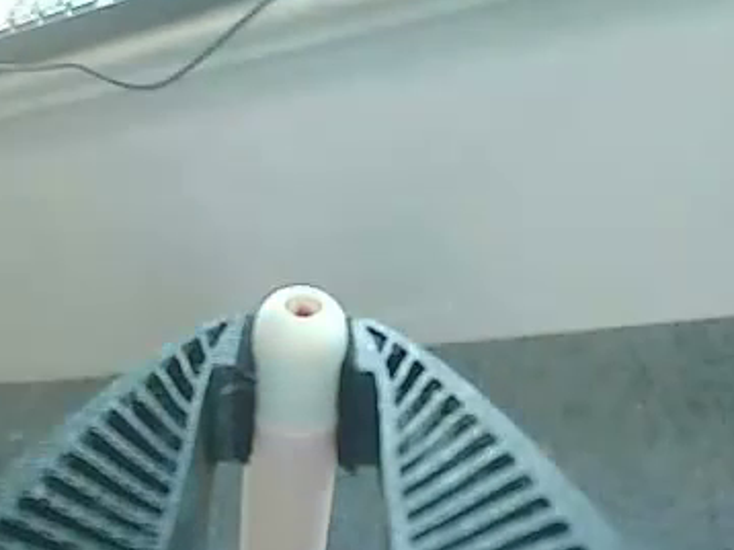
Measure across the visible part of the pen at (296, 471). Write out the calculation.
Real span ≈ 1.2 cm
Edge pixels: (247, 467), (335, 475)
Span in the image = √((335 - 247)² + (475 - 467)²) = 88 px
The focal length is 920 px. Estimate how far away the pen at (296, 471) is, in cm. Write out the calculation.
Distance from the camera = focal length × real span / span in the image = 920 × 1.2 / 88 = 12.5 cm
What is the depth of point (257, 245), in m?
0.633
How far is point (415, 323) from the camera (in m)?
0.641
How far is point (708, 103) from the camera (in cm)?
49.3
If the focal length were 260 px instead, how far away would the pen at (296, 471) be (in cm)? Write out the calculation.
Distance from the camera = focal length × real span / span in the image = 260 × 1.2 / 88 = 3.5 cm
